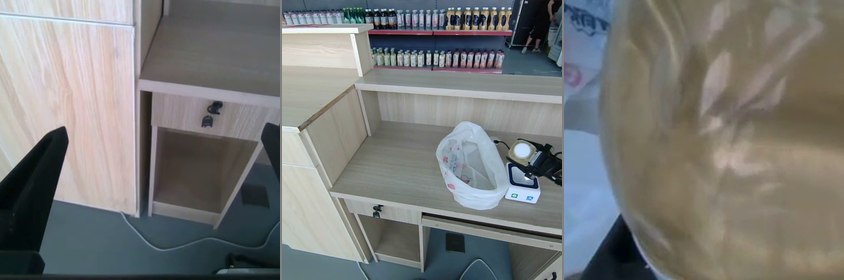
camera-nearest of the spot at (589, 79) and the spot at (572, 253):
The spot at (572, 253).
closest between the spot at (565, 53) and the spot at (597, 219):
The spot at (597, 219).
